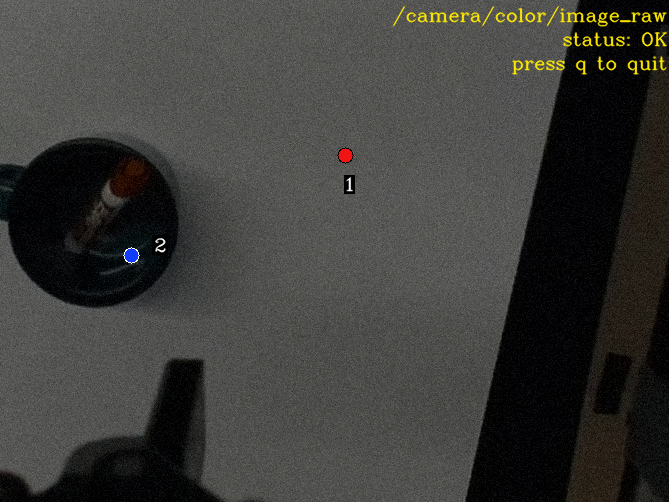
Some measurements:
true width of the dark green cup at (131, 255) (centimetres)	11
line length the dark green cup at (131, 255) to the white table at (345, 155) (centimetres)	17
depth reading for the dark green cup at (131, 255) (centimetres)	56
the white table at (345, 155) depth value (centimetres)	58
